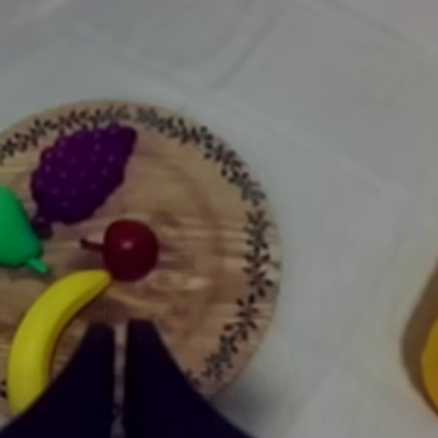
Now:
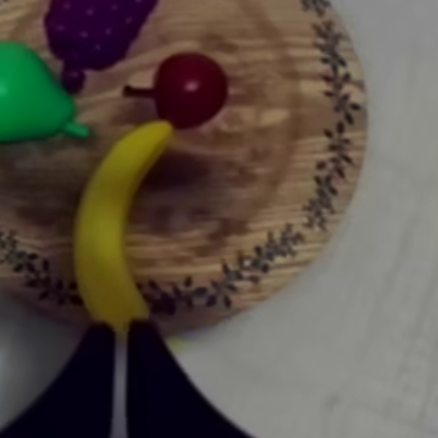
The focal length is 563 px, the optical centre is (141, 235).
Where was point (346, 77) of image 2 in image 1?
[266, 257]
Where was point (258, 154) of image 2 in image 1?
[178, 311]
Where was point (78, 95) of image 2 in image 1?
[48, 240]
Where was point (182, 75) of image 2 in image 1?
[121, 235]
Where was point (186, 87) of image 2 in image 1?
[123, 245]
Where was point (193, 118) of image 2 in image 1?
[129, 274]
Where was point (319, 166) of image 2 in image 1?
[226, 327]
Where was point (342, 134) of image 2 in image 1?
[252, 304]
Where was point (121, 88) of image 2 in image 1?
[79, 240]
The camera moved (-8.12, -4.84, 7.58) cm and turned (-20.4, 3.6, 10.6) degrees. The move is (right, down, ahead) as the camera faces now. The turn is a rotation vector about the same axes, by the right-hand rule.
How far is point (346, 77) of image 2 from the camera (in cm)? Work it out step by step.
In image 1: (266, 257)
Lens distortion: too large to triangulate
Depth by eye ≈ 36.2 cm
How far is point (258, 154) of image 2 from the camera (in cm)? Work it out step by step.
In image 1: (178, 311)
Lens distortion: small
Corrected for the turn = (178, 311) rotated by (20.4, -3.6, -10.6) degrees = (137, 104)
Parallax in x = 137 - 258 = -121 px
Pixels from centre = 137 - 141 = -4 px
Depth = (focal length * move right - pixels from centre * move ahead) / parallax = (563 * (-8.12) - (-4) * 7.58) / (-121) = (-4571.56 - (-30.32)) / (-121) = -4541.24 / (-121) = 37.5 cm
